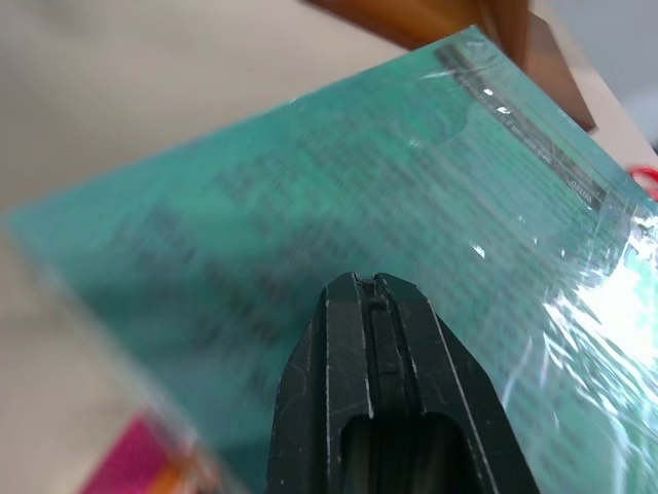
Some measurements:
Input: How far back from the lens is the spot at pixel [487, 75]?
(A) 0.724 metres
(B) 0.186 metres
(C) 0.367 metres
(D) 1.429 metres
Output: (B) 0.186 metres
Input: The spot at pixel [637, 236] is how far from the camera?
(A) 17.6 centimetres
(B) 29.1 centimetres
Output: (A) 17.6 centimetres
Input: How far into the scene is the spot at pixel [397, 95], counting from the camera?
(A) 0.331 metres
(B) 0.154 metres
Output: (B) 0.154 metres
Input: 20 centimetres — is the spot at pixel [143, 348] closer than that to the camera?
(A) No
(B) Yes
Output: (B) Yes
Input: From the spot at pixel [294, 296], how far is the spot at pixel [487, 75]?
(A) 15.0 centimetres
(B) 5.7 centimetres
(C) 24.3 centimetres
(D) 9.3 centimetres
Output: (A) 15.0 centimetres
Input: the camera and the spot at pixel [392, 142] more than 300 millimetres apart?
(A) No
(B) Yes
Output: (A) No
